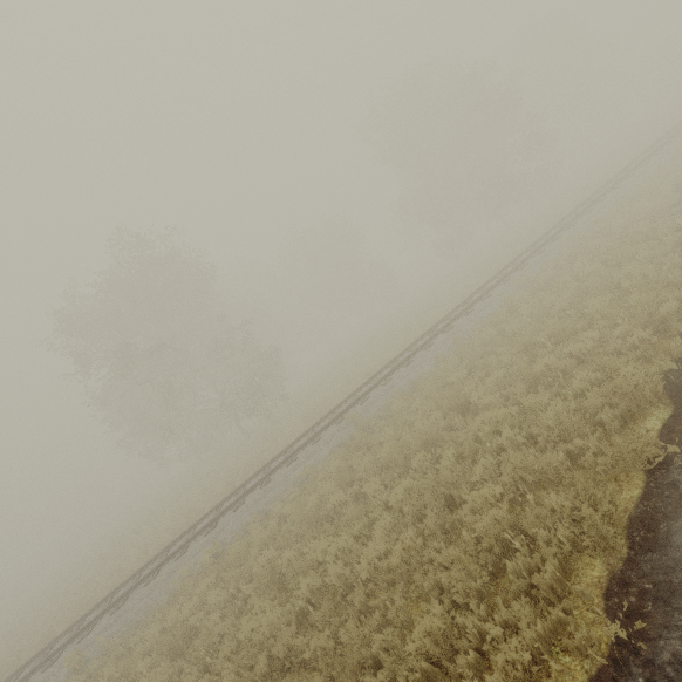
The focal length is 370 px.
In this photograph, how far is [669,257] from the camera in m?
9.62

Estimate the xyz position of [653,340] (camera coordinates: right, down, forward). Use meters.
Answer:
(5.86, -0.02, 6.92)

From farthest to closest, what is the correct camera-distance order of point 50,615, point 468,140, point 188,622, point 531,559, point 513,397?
point 468,140, point 50,615, point 188,622, point 513,397, point 531,559

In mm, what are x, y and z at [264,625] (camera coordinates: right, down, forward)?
(-1378, 5120, 6896)

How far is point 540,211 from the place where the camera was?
1318 inches

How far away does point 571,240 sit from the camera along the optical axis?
16.2 m

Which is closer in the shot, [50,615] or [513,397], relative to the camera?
[513,397]

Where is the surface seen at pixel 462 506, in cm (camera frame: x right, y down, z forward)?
(207, 282, 640)

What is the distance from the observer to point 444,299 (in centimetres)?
2618

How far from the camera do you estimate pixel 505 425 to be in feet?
24.0

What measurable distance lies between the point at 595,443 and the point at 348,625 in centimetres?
458

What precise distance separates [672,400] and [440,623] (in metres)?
4.94

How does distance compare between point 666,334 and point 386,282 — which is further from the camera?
point 386,282

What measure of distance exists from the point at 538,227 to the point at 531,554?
26.3 metres

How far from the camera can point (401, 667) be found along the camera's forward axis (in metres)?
4.71

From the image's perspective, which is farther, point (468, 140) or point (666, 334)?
point (468, 140)

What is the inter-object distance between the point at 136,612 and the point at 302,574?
794cm

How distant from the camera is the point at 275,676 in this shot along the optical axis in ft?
20.5

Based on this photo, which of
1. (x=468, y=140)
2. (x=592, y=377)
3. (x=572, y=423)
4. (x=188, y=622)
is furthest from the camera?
(x=468, y=140)
